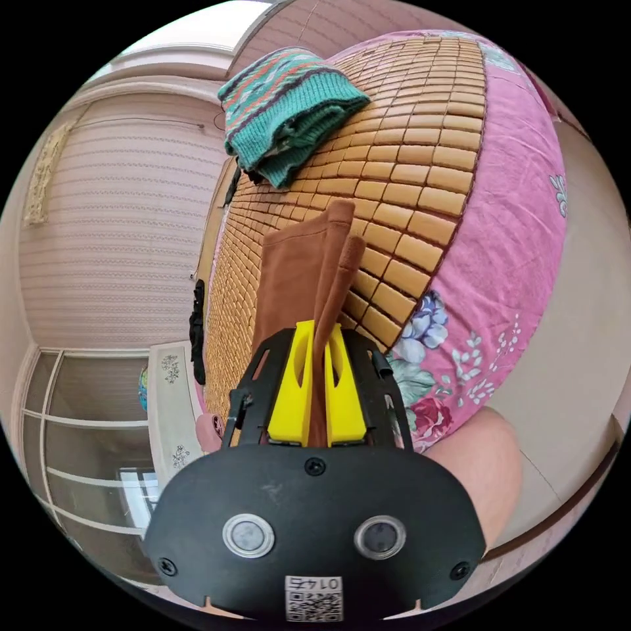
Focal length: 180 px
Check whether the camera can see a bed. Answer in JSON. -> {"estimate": true}
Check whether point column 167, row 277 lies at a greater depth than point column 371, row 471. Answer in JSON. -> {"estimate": true}
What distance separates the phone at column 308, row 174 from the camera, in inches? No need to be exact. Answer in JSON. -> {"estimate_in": null}
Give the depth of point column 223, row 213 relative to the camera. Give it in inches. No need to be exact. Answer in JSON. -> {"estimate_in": 28}
